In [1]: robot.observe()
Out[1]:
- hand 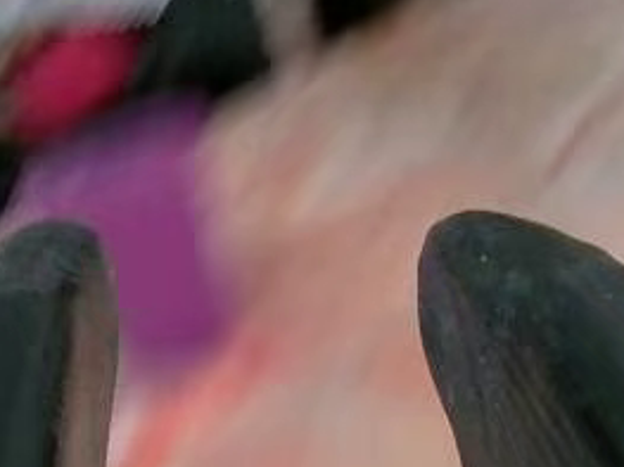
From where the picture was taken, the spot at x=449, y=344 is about 9 centimetres away.
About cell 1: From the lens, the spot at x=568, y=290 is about 8 centimetres away.
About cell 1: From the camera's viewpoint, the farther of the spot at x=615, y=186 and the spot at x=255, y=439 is the spot at x=615, y=186.
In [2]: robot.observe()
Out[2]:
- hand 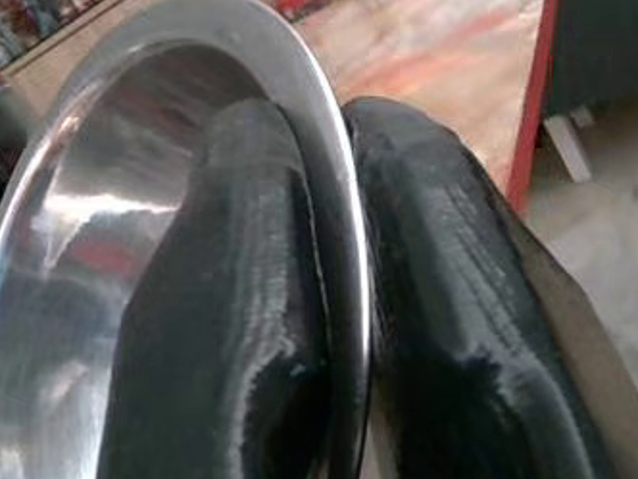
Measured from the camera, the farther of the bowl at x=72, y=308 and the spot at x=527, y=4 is the spot at x=527, y=4.
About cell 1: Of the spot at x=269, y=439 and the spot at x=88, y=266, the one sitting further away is the spot at x=269, y=439.
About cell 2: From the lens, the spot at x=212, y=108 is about 15 centimetres away.
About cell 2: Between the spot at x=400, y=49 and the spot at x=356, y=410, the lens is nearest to the spot at x=356, y=410.
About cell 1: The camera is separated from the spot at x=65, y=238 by 8 centimetres.
